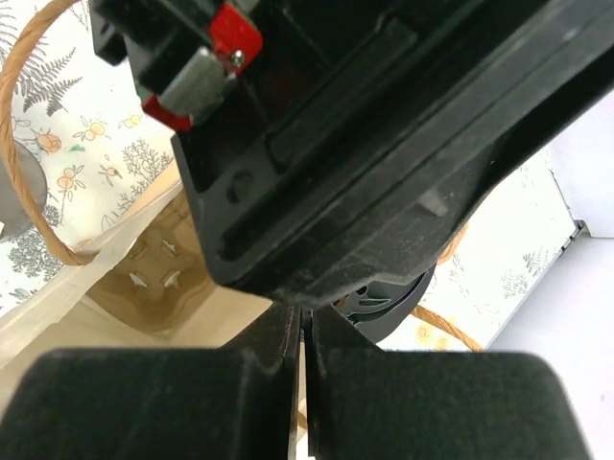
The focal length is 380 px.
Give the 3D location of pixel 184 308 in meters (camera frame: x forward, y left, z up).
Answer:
(0.377, 0.123, -0.074)

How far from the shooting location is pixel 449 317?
57.4 centimetres

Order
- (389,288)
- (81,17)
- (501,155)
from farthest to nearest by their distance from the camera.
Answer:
1. (81,17)
2. (389,288)
3. (501,155)

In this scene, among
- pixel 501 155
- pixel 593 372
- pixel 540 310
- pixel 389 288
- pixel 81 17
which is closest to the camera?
pixel 501 155

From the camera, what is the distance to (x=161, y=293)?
0.395 meters

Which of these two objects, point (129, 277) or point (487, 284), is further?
point (487, 284)

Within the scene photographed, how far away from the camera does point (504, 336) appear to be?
0.634 m

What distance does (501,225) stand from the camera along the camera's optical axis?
23.74 inches

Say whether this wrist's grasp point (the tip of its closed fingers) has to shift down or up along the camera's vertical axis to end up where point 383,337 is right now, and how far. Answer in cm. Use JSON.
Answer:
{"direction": "down", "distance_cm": 3.1}

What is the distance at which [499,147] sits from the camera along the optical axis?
2.96 inches

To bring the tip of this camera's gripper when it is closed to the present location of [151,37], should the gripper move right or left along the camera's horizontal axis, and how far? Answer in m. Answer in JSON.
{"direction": "left", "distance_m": 0.019}

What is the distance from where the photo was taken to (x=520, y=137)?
7.2 centimetres

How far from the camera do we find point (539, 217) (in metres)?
0.640

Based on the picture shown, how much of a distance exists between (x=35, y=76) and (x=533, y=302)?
0.766 metres

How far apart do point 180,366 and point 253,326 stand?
0.060 meters

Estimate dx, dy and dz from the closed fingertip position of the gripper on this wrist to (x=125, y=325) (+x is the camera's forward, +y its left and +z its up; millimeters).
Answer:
(208, 172, -68)

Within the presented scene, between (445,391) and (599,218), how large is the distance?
32.11 inches

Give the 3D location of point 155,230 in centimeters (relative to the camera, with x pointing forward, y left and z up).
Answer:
(38.6, 15.5, 0.4)

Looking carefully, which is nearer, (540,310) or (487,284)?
(487,284)

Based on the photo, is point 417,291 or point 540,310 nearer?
point 417,291

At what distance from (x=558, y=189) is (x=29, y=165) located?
772 mm

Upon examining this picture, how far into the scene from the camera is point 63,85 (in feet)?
1.162

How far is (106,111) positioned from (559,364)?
26.89 inches

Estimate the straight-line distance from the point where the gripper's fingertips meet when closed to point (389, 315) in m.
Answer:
0.054

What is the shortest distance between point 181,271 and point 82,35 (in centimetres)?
24.8

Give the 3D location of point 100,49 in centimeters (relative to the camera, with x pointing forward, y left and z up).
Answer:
(6.1, 3.4, 3.0)

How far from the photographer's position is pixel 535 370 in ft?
0.108
